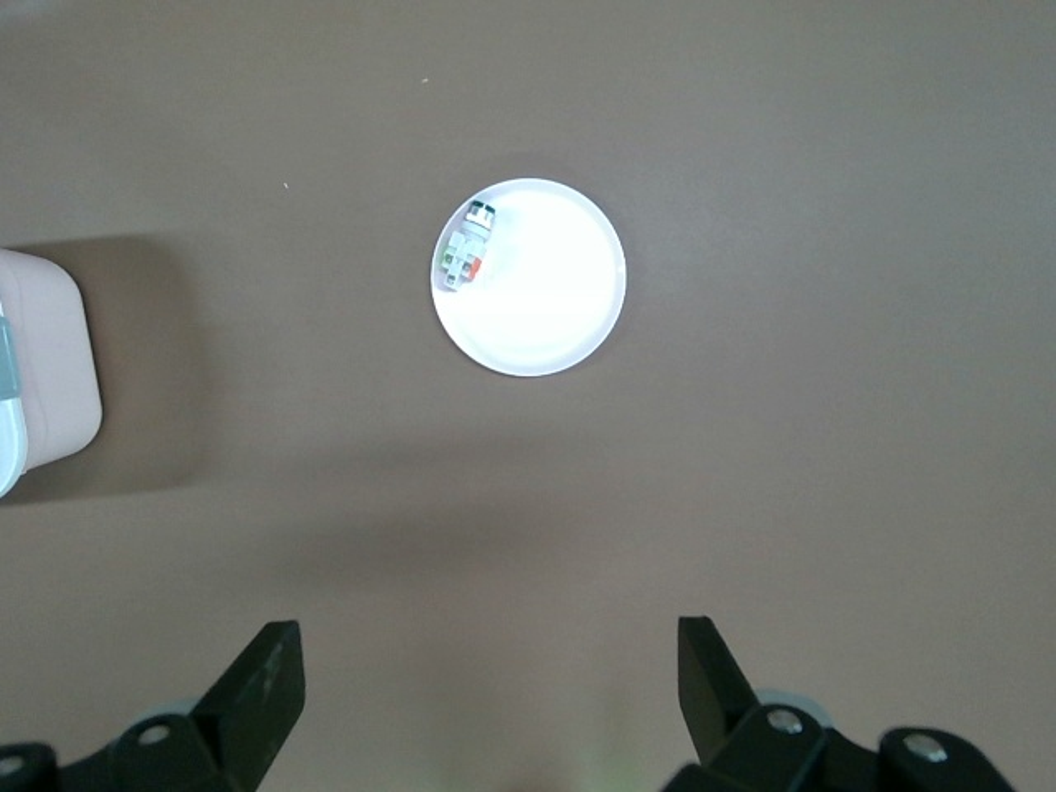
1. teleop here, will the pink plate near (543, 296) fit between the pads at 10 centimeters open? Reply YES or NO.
NO.
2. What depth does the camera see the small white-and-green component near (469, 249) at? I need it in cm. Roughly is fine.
58
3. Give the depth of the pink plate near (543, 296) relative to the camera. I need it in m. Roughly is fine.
0.62
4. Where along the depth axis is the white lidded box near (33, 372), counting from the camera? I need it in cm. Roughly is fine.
54
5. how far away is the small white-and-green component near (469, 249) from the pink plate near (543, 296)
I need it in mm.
86
